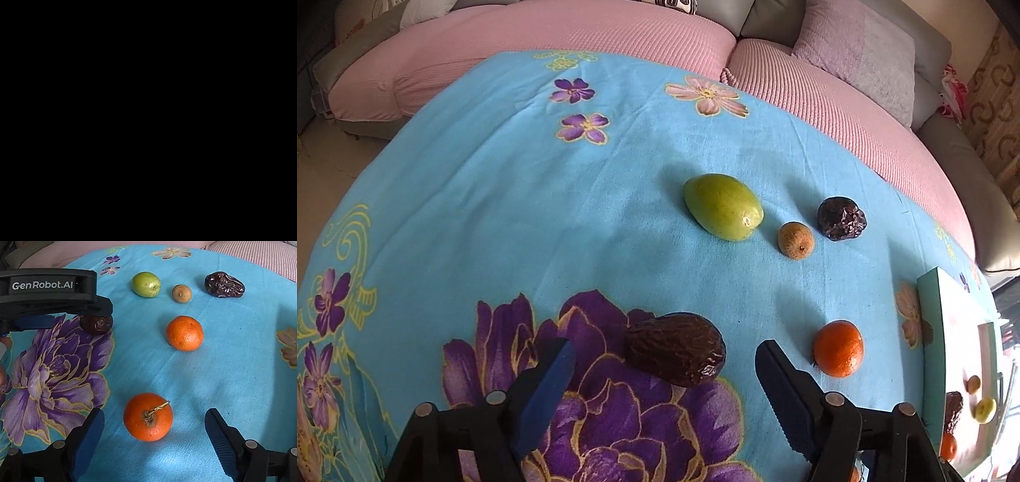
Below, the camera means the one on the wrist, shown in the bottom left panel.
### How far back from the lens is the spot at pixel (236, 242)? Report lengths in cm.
Maybe 36.3 cm.

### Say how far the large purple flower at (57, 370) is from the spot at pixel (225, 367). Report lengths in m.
Straight line: 0.177 m.

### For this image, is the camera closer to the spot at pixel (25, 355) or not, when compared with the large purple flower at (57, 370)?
no

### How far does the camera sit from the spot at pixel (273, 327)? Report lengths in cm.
Approximately 16.3 cm.

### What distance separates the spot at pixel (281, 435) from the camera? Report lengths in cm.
About 9.7 cm.

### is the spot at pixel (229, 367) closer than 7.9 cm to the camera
no

